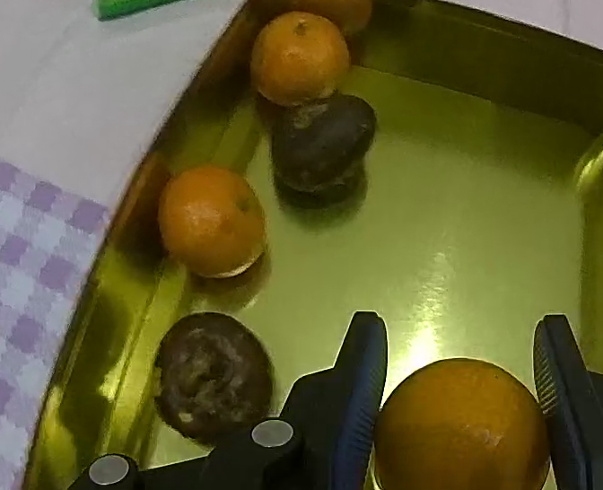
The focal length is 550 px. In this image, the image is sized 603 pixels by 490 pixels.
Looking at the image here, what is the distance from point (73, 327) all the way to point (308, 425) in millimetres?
89

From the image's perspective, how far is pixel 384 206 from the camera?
0.697ft

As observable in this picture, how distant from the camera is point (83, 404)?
0.155 m

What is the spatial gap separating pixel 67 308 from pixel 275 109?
0.119 m

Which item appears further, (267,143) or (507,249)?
(267,143)

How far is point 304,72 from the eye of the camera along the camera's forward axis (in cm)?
21.0

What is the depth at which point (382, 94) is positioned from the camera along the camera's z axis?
236mm

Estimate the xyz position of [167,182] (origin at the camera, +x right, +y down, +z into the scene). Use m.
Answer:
(-0.046, -0.020, 0.182)

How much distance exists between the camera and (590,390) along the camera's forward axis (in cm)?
8.1

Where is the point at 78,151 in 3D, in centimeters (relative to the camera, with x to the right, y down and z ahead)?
(-10.0, -3.7, 22.6)

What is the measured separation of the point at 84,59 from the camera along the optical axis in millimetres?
250

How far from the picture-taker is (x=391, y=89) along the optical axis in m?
0.237

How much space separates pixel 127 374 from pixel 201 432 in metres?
0.040

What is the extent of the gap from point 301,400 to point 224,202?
96mm

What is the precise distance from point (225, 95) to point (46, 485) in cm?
15.2

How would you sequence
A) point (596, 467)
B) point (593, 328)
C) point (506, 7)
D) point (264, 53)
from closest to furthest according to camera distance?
point (596, 467)
point (593, 328)
point (264, 53)
point (506, 7)

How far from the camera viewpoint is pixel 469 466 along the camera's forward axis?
0.088 metres

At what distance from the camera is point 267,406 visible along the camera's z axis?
6.62 inches

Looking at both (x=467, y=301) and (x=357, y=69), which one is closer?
(x=467, y=301)

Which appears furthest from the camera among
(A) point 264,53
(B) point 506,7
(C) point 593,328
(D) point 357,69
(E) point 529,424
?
(B) point 506,7

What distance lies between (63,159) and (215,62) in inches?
3.41

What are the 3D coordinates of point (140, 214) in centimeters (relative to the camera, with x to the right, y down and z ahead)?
(-5.2, -0.8, 17.2)

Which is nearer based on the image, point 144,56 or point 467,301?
point 467,301
